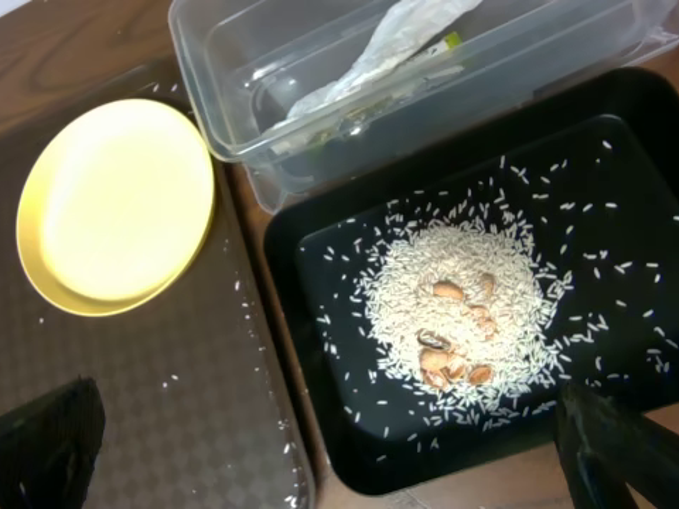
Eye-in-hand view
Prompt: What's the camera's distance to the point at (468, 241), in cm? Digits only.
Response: 31.7

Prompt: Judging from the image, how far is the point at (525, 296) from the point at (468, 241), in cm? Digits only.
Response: 5.1

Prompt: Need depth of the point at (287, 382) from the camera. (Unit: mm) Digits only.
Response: 324

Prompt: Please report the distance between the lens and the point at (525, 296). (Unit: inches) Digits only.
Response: 11.9

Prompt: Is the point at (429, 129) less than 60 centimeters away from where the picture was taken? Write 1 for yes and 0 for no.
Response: 1

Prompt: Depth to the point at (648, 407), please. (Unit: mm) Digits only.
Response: 264

